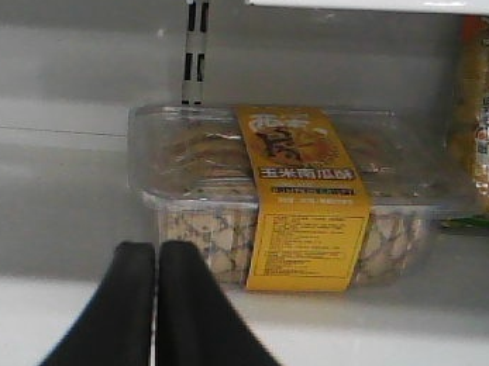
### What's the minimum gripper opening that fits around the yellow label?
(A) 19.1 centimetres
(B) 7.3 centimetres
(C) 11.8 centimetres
(B)

